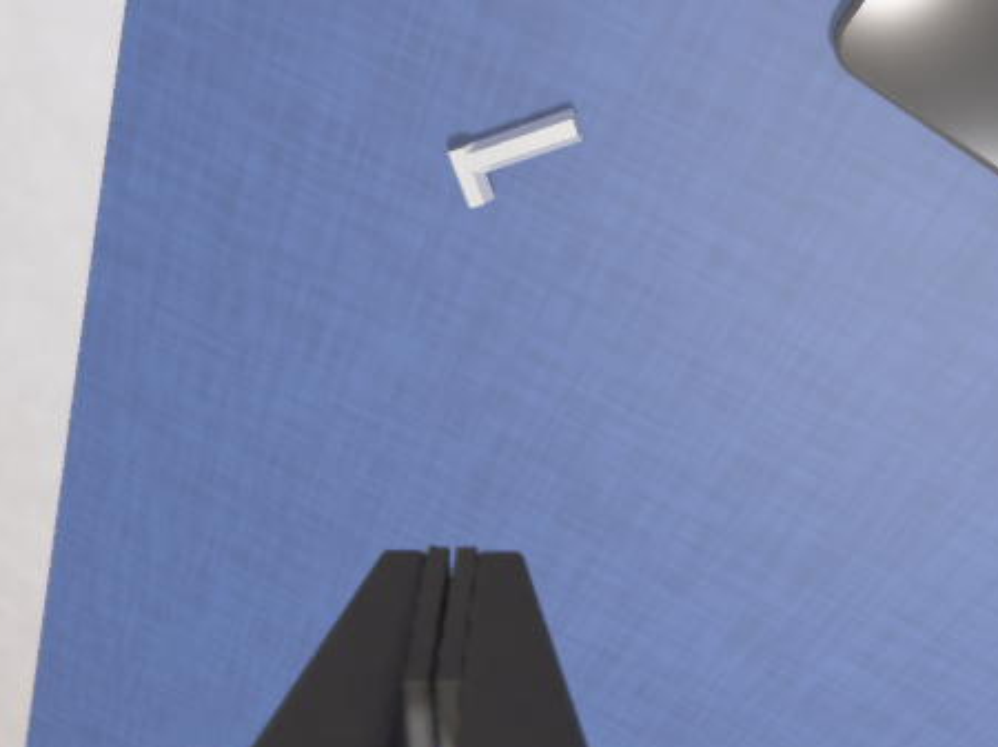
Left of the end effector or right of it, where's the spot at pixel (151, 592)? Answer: Left.
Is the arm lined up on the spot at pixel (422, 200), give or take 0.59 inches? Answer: No.
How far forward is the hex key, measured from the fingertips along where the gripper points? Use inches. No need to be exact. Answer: Approximately 8 inches.
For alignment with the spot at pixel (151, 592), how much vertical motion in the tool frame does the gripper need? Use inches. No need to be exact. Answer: Down by 9 inches.
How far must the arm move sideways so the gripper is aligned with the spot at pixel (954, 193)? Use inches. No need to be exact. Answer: Right by 5 inches.
